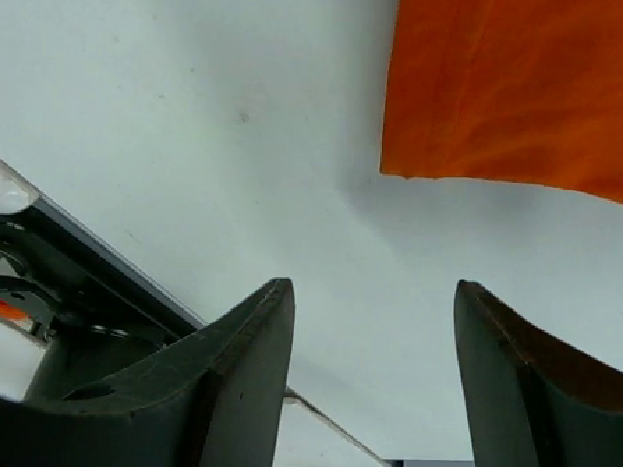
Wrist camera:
Say whether the arm needs to shift left or right to align with the orange cloth located at (609, 36). right
What's the forward offset of the orange cloth located at (609, 36) from the fingertips along the tool axis? approximately 24 millimetres
